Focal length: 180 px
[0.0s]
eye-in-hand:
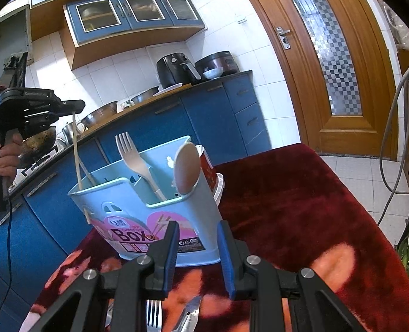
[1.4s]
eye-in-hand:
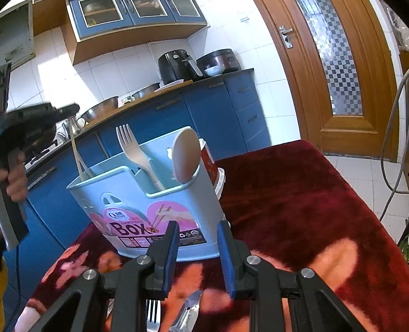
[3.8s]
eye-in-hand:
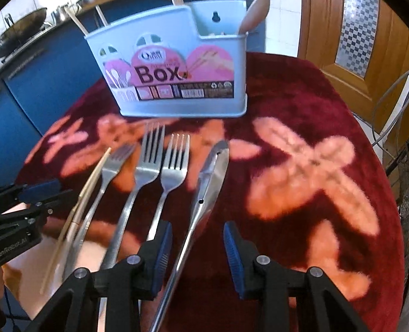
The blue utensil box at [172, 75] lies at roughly 18 cm from the camera.
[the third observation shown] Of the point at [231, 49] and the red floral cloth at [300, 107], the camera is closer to the point at [231, 49].
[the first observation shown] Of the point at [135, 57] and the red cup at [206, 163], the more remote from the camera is the point at [135, 57].
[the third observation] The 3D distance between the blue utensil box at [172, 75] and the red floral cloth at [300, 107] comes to 18 cm.
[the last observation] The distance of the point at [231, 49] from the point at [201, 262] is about 19 cm.
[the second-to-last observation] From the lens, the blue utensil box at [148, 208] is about 17 cm away.
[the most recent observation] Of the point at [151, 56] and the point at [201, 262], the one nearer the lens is the point at [201, 262].
